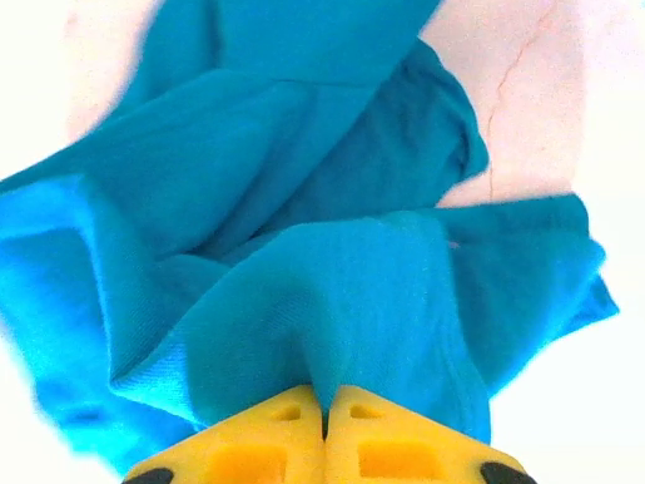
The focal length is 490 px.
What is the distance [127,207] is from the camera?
210 mm

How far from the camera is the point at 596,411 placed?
0.298m

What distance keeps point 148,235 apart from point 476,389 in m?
0.167

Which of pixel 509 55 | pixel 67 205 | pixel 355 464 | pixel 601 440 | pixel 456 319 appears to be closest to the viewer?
pixel 355 464

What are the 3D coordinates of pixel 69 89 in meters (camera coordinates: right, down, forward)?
(-0.130, -0.078, 0.247)

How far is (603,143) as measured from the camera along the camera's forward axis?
1.135ft

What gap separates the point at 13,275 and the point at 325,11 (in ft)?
0.684

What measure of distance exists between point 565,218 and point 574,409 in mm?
114

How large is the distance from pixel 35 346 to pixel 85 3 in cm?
18.2

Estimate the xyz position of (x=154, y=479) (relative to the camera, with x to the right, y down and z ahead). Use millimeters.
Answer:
(-21, 30, 62)

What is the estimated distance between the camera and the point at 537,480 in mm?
277

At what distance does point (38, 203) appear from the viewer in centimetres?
18.6

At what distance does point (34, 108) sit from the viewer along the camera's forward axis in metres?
0.241

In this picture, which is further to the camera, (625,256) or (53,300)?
(625,256)

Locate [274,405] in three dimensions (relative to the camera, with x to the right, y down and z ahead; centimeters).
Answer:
(-0.8, 2.7, 8.3)

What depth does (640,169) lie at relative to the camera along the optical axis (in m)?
0.350

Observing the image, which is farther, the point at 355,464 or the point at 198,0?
the point at 198,0

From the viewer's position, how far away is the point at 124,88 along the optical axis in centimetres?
25.2

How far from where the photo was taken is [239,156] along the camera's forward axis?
0.775ft

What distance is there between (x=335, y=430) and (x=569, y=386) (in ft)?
0.893

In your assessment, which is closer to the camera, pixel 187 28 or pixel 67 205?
pixel 67 205

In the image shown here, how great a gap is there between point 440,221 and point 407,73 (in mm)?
97

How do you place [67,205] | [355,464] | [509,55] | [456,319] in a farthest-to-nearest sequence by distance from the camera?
1. [509,55]
2. [456,319]
3. [67,205]
4. [355,464]
